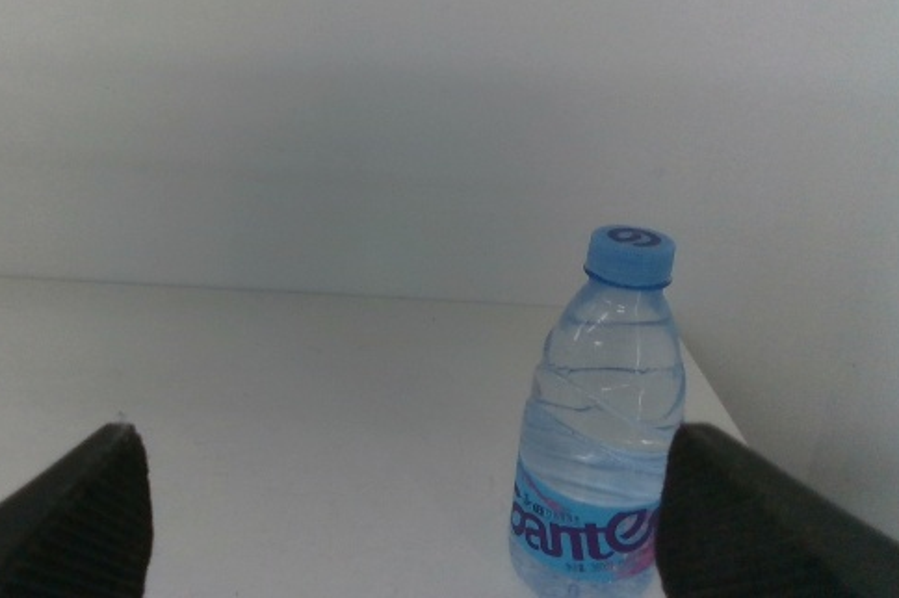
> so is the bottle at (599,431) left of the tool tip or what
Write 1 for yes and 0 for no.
0
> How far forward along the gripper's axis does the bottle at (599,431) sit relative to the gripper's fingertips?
~18.6 centimetres
